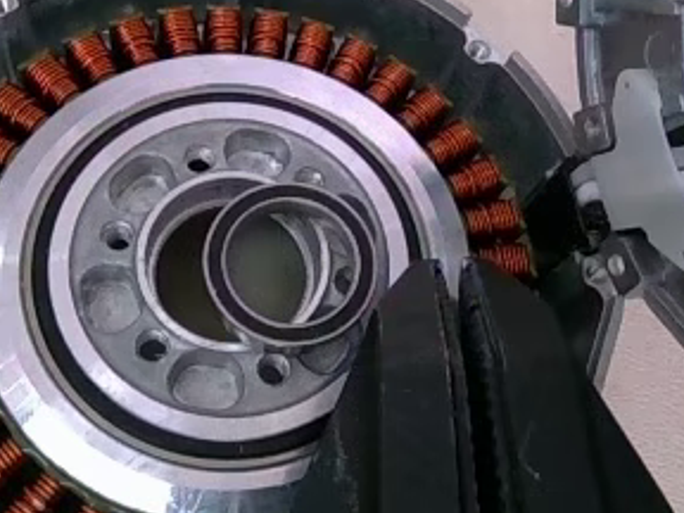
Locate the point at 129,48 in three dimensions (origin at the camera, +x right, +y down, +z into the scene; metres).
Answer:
(-0.028, -0.027, 0.120)

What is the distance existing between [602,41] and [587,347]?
0.037 m

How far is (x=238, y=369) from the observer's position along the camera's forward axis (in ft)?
0.349

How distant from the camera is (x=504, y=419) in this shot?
0.072 metres

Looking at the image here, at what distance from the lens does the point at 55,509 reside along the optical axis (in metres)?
0.100

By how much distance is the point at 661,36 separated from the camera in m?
0.104

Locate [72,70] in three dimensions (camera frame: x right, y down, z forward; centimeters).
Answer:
(-3.5, -2.4, 12.0)

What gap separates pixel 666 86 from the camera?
104 millimetres

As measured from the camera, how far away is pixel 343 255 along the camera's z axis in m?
0.114

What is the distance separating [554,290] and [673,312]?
0.018 m

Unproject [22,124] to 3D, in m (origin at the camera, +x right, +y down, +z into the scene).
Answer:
(-0.039, -0.016, 0.114)

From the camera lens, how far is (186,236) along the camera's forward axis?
0.114 meters

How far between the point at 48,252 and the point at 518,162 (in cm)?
6.1

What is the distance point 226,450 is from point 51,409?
0.062 feet

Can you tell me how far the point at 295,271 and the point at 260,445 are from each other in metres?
0.022

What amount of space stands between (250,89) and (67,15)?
2.6 centimetres

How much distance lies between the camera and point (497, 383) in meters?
0.076

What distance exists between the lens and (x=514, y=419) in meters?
0.071
